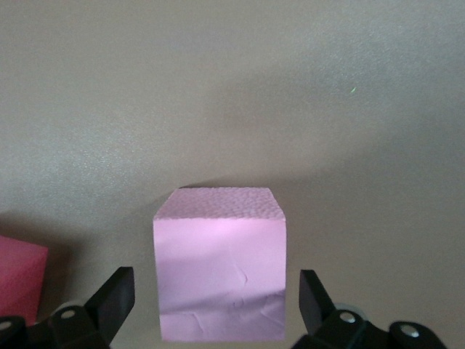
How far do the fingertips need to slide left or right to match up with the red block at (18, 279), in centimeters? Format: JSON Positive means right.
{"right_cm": -11.6}
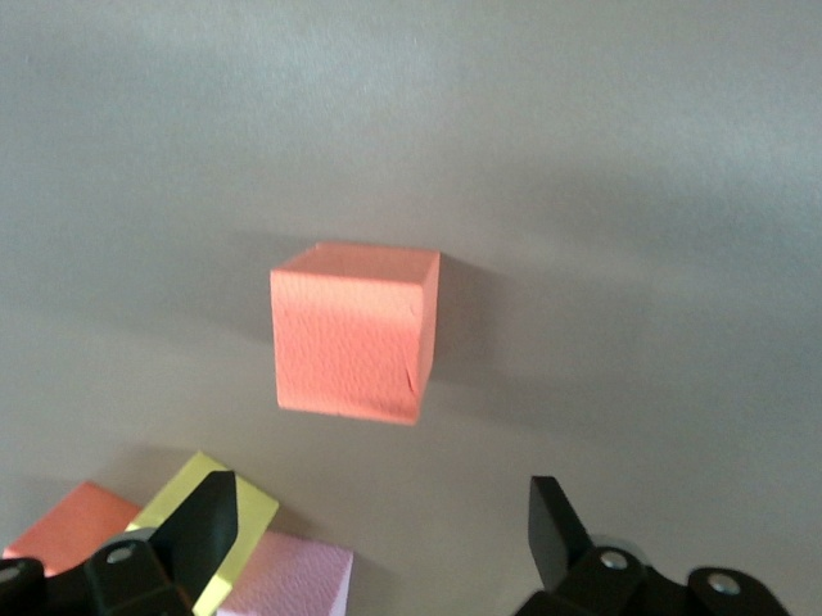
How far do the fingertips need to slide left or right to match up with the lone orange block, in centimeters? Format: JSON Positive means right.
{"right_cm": -1.3}
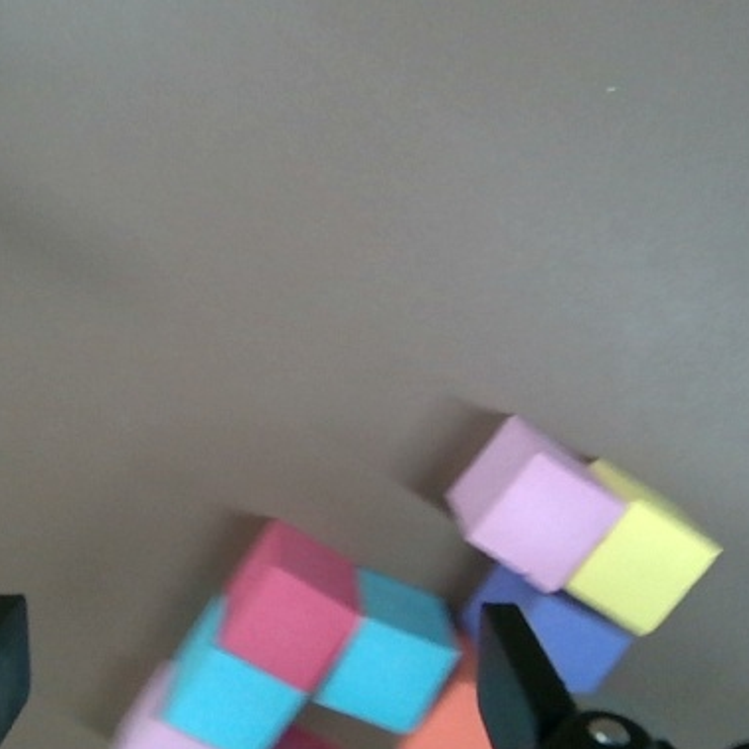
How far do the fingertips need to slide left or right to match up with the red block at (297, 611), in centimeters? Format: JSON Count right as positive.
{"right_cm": 0.7}
